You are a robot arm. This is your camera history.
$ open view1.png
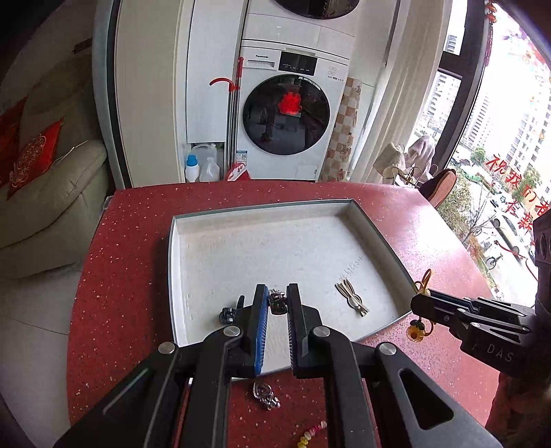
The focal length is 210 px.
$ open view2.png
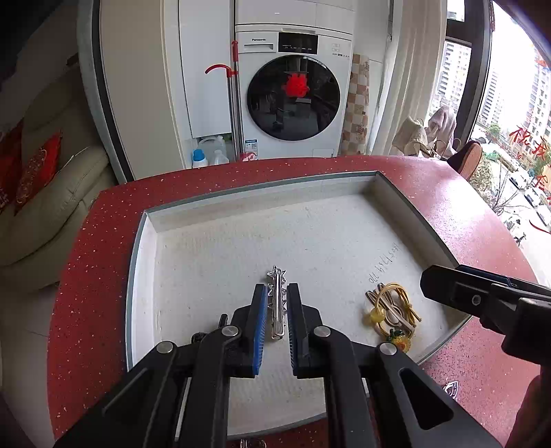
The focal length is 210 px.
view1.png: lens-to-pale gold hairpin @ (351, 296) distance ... 255 millimetres
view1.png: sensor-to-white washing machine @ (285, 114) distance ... 1041 millimetres
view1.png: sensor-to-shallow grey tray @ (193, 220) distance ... 279 millimetres
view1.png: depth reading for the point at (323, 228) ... 339 millimetres
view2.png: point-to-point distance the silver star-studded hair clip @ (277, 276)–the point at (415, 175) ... 332 millimetres
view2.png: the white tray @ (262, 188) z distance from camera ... 225 millimetres
